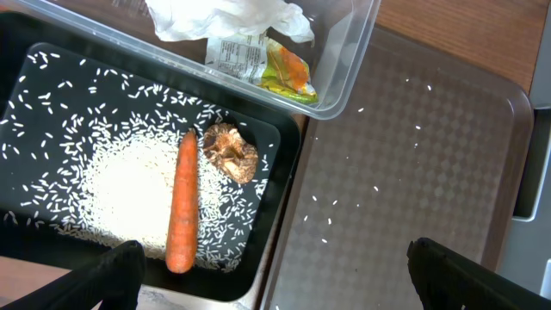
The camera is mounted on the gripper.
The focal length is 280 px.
the yellow-green packet at (277, 66) approach depth from fingertips - 7.7 in
the orange carrot stick at (180, 202) approach depth from fingertips - 5.7 in
required lateral move for the orange carrot stick at (180, 202) - Left
horizontal and vertical TCP correction for the yellow-green packet at (277, 66) - Right by 0.0 in, up by 1.3 in
